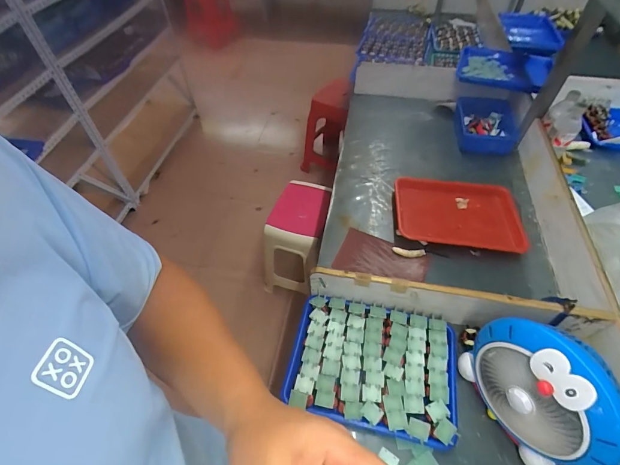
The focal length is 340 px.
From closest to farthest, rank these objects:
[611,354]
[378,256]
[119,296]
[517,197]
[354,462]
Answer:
1. [354,462]
2. [119,296]
3. [611,354]
4. [378,256]
5. [517,197]

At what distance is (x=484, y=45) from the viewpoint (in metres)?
1.778

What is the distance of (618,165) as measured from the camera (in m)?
1.191

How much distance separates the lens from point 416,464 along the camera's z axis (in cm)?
61.1

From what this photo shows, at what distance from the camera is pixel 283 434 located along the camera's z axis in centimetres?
23.4

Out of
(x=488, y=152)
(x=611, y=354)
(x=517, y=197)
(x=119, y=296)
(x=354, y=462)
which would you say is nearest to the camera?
(x=354, y=462)

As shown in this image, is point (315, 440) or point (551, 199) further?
point (551, 199)

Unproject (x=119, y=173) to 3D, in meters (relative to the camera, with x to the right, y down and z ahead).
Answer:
(-0.942, -0.291, 1.660)

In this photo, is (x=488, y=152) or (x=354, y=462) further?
(x=488, y=152)

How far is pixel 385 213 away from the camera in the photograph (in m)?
1.013

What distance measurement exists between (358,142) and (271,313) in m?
0.904

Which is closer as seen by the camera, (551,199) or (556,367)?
(556,367)

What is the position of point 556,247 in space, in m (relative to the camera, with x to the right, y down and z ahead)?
(0.672, 0.042, 0.915)

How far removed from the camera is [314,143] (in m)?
2.346

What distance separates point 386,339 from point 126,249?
557mm

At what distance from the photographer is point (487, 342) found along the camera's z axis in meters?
0.608

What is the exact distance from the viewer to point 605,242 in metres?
0.734

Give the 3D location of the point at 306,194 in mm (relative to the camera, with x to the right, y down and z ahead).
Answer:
(-15, -168, 1488)

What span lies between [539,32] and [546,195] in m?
1.518

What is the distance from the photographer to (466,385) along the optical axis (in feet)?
2.259

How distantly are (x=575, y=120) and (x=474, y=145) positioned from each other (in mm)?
282

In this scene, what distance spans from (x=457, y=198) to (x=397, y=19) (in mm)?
1457

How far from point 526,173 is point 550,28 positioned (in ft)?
4.472
